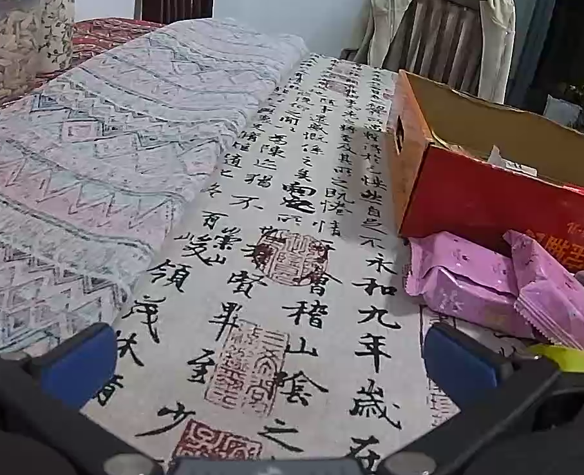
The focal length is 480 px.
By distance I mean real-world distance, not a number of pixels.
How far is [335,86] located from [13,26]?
16.50 inches

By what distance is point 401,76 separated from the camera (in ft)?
1.464

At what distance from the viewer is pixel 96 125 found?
366 millimetres

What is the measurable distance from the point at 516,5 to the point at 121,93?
2.261 metres

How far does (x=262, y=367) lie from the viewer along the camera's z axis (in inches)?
8.32

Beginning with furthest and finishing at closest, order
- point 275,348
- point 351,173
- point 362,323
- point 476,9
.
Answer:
point 476,9 > point 351,173 > point 362,323 > point 275,348

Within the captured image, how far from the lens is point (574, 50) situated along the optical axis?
9.499 ft

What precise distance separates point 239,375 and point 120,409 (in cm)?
5.4

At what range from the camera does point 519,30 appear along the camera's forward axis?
200.7 cm

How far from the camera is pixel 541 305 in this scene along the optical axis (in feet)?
0.775

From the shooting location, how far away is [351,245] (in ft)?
1.015

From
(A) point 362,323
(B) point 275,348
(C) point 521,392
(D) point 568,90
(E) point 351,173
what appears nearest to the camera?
(C) point 521,392

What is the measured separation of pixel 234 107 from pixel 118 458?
389 mm

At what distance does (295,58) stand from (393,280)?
0.468 metres

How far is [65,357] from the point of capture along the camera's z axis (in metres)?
0.105

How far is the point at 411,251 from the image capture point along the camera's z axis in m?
0.319

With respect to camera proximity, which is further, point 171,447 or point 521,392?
point 171,447

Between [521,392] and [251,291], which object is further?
[251,291]

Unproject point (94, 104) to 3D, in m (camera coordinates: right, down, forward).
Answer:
(-0.174, -0.116, 0.390)

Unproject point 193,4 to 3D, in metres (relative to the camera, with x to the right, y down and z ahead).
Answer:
(-0.257, -0.612, 1.146)

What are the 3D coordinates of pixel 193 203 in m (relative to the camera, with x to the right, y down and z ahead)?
(-0.065, -0.022, 0.313)

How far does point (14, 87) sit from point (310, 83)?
1.237ft
